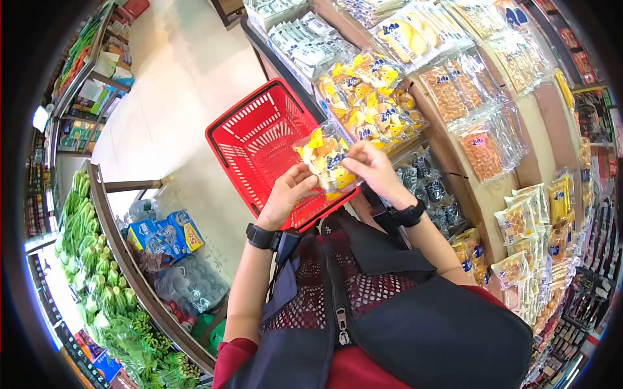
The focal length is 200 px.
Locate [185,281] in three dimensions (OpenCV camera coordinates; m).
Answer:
(-0.948, 0.527, 0.999)

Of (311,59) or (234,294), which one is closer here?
(234,294)

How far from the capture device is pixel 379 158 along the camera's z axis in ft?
1.072

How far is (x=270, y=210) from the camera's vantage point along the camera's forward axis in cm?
32.7

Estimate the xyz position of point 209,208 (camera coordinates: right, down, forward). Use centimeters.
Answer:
(-91.2, 4.2, 134.7)

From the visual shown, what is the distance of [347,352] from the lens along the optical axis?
0.138 metres

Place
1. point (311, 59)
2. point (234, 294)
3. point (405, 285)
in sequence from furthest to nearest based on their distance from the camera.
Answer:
point (311, 59)
point (234, 294)
point (405, 285)

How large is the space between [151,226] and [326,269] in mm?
1262

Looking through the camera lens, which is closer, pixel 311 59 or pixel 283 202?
pixel 283 202

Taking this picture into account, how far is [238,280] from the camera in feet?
1.037

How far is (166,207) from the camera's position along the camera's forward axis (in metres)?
1.356

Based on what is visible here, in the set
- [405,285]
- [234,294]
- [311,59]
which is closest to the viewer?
[405,285]

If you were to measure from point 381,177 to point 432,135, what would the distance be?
0.275 meters

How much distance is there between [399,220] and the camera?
13.49 inches

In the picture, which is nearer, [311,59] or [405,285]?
[405,285]

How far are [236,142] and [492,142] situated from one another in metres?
0.868

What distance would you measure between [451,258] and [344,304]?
0.244 meters

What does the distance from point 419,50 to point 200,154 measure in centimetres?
151.1

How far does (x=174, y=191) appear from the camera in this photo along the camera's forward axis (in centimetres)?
132.6

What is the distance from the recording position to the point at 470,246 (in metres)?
0.492

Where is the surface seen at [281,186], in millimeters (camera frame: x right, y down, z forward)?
(-80, -28, 338)

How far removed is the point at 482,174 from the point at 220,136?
82.8 centimetres

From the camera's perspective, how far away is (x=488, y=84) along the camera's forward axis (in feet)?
1.059
